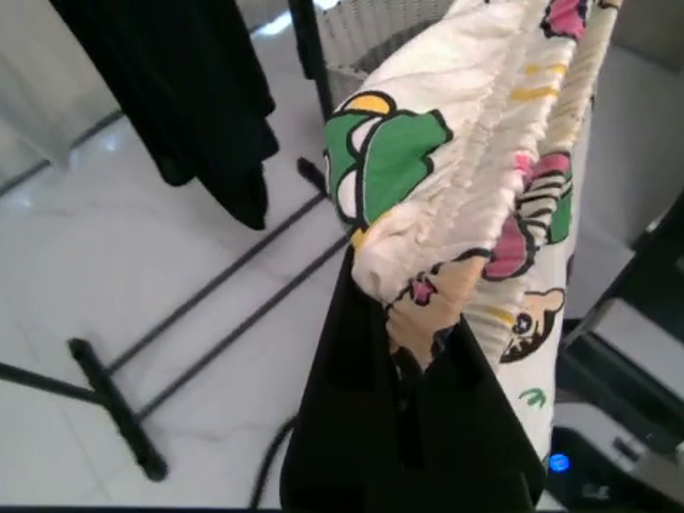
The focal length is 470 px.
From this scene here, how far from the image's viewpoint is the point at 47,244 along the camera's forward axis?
1270mm

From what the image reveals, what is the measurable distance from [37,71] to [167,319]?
78.0 cm

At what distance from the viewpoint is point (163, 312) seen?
1.129 metres

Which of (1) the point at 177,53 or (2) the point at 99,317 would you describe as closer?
(1) the point at 177,53

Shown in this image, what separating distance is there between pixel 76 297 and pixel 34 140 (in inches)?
18.60

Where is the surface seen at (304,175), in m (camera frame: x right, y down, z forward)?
(-0.101, -0.217, 1.248)

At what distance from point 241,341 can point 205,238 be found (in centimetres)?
30.8

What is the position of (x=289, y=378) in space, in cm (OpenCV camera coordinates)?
(-11.4, 26.7, 101.8)

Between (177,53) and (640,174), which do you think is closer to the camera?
(177,53)

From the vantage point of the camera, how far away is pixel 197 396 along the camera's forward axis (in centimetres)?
102.2

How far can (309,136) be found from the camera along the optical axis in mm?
1324

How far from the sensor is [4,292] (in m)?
1.217

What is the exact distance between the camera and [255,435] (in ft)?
3.188

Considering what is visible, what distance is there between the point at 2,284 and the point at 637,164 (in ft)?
5.525

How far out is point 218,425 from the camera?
0.990 meters

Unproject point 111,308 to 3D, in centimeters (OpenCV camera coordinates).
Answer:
(-57.5, 12.9, 115.3)

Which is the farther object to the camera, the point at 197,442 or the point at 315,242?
the point at 315,242

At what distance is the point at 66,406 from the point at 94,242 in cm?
43.3

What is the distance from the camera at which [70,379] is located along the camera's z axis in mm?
1080

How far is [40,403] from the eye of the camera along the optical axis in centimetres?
106.2

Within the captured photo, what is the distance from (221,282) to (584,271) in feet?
2.798

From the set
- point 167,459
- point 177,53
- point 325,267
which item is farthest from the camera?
point 325,267

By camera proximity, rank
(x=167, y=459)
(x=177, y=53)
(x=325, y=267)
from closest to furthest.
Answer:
(x=177, y=53) → (x=167, y=459) → (x=325, y=267)
